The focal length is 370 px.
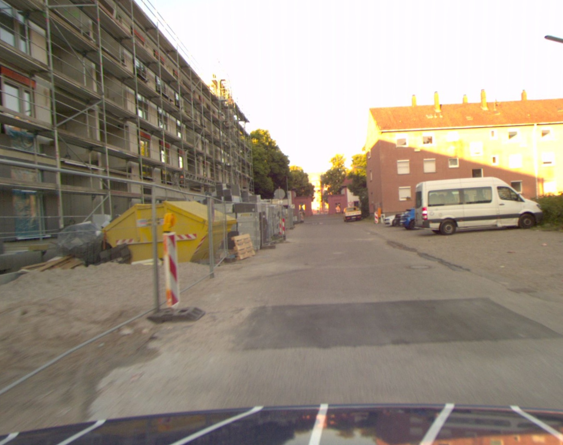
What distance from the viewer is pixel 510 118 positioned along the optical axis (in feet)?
121

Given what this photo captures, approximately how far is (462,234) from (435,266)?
752cm

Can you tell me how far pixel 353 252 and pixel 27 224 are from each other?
36.9 feet

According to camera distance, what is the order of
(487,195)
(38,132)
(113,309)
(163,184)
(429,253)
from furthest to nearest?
1. (163,184)
2. (487,195)
3. (38,132)
4. (429,253)
5. (113,309)

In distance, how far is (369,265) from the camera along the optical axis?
33.2 feet

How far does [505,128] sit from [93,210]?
127 ft

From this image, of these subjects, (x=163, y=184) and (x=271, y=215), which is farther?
(x=163, y=184)

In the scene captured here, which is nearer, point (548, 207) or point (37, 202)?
point (37, 202)

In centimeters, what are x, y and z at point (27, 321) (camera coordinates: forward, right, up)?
(506, -310, -122)

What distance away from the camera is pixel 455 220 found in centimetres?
1719

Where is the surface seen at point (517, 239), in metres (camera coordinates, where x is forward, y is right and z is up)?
(12.55, 8.64, -0.63)

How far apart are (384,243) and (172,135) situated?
15318mm

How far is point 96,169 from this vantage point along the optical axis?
57.7ft

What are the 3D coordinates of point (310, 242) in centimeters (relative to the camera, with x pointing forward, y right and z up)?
(1945, 169, -106)

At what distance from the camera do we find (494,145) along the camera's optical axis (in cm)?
3682

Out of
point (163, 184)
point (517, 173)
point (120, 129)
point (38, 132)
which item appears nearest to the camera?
point (38, 132)

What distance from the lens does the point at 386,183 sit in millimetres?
38143

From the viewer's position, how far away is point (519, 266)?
8205 mm

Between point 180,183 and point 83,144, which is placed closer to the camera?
point 83,144

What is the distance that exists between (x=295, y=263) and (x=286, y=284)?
3426 millimetres

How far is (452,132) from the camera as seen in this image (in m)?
37.6

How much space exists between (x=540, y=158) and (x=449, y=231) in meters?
27.7

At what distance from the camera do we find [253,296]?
297 inches
